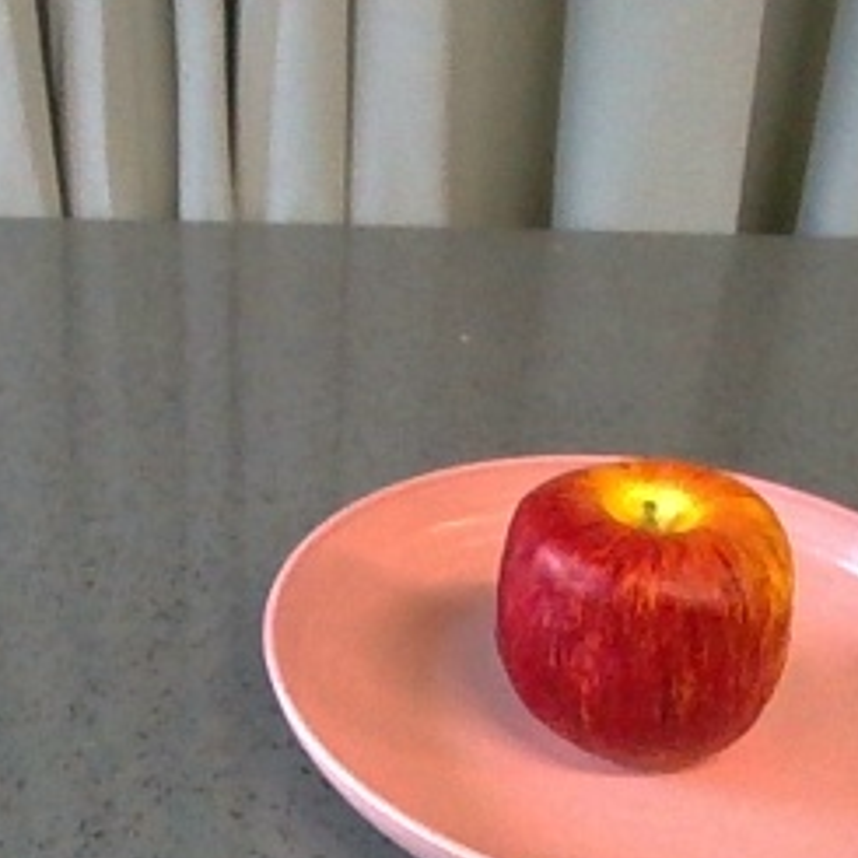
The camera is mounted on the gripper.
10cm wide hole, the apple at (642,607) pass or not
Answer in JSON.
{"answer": true}
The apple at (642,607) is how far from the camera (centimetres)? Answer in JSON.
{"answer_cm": 30.2}
